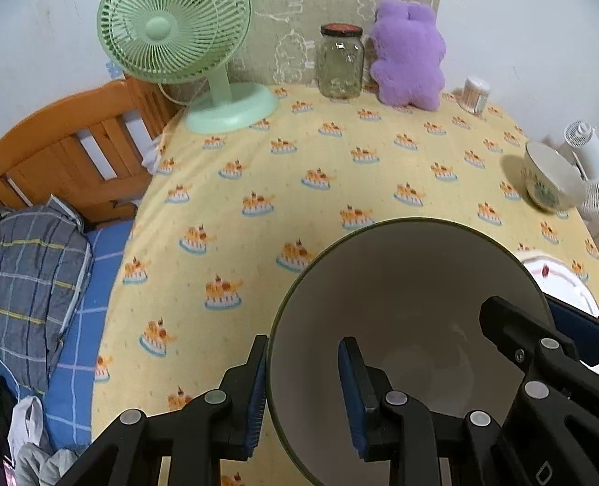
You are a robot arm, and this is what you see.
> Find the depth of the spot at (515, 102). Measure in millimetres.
504
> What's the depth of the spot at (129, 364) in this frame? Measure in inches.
8.9
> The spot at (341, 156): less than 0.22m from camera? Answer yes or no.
no
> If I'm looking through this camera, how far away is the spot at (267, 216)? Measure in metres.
0.319
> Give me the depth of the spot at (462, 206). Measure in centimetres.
32.0
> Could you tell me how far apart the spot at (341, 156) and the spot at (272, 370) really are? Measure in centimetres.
33.4
